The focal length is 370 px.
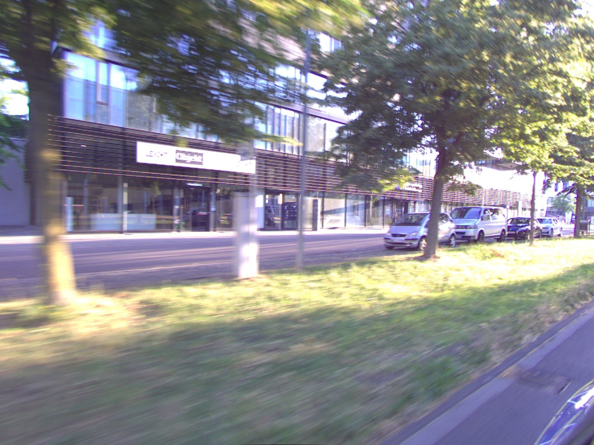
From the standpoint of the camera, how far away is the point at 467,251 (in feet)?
44.4

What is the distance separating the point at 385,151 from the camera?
9.19 metres

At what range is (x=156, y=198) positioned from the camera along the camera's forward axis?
98.3ft

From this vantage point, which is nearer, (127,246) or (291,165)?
(127,246)

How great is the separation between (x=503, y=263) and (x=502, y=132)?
3653mm

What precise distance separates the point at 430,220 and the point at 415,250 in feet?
6.56

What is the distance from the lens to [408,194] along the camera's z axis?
3504 centimetres

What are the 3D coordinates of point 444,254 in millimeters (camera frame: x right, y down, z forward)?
(4613, 960, 11703)

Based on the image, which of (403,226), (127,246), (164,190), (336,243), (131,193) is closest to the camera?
(127,246)

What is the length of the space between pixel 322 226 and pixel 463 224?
428 inches

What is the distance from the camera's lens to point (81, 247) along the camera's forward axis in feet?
41.4

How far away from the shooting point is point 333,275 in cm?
816

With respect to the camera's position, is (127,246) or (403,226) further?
(403,226)

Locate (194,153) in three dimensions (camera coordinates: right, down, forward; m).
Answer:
(-5.44, -3.51, 19.30)

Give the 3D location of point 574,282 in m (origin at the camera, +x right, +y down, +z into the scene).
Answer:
(5.55, 1.16, 7.60)

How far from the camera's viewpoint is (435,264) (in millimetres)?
10409

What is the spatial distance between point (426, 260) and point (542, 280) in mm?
3457

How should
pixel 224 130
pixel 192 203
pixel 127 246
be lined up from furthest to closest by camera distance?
pixel 192 203
pixel 127 246
pixel 224 130

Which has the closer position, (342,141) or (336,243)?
(342,141)

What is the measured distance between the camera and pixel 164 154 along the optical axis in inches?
718

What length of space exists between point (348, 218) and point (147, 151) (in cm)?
1704

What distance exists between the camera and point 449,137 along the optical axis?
1135 centimetres

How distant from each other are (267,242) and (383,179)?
321 inches
